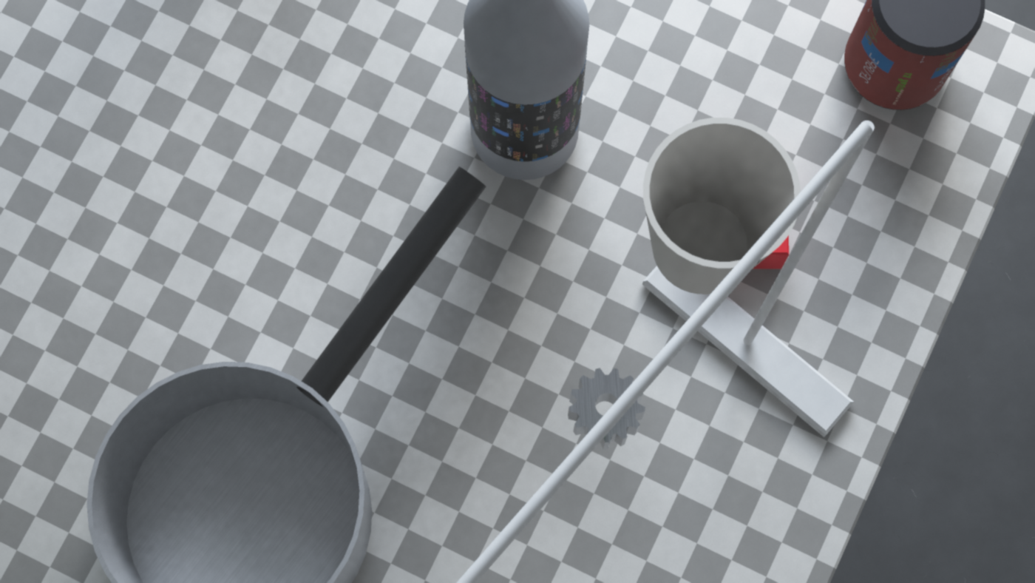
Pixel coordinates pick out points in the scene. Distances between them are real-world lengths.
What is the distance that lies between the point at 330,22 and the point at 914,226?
434 mm

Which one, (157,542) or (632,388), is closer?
(632,388)

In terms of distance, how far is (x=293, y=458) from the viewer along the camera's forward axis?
120.8 cm

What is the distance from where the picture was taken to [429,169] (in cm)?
126.2

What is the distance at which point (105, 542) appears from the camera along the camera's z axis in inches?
44.26

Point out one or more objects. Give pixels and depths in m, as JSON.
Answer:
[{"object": "pot", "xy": [253, 453], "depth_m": 1.208}, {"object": "cup", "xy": [714, 199], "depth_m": 0.922}]

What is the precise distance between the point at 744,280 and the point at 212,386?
1.202 feet

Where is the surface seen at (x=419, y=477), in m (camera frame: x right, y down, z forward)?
(-0.065, 0.124, 1.209)

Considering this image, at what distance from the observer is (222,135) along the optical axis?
49.94 inches

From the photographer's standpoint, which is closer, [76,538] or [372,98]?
[76,538]

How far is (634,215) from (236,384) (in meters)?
0.297

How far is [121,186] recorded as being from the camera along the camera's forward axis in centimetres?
125.9

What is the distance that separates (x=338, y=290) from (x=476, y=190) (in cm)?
15.8

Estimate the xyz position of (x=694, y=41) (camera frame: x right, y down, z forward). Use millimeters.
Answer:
(126, -177, 1286)

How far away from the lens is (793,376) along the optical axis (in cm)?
121.4

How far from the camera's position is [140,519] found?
119.7 cm

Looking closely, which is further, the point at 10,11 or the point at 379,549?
the point at 10,11

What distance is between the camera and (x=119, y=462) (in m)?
1.157
